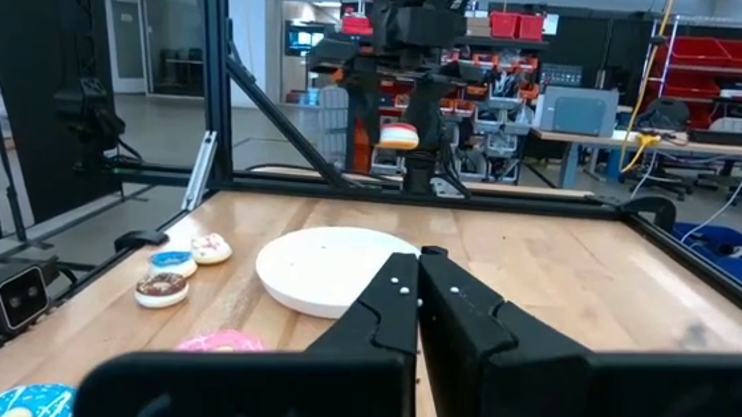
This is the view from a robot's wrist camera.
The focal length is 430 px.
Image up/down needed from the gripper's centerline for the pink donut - Down
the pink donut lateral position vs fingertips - Left: 126 mm
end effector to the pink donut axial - 178 mm
